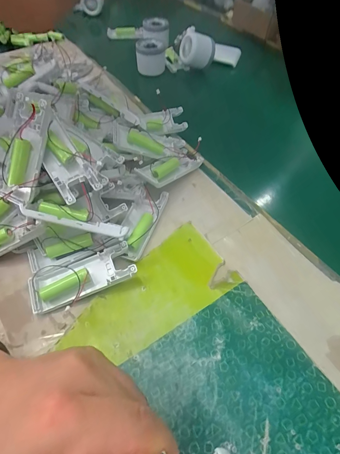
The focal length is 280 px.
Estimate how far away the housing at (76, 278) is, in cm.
28.8
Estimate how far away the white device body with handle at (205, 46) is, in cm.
58.9
